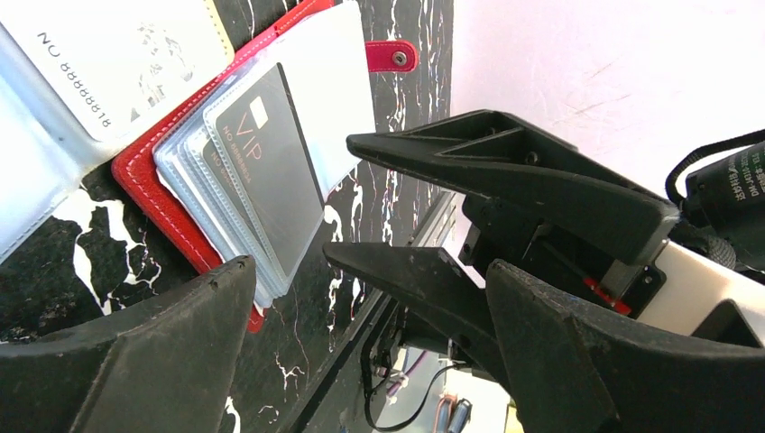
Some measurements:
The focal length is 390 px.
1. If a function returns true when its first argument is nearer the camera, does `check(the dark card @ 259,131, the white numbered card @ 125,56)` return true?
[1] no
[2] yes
[1]
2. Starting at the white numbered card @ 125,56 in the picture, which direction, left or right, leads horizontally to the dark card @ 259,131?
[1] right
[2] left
[1]
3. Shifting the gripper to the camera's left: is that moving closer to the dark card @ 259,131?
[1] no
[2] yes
[2]
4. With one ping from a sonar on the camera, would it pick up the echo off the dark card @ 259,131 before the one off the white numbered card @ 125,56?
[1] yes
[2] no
[2]
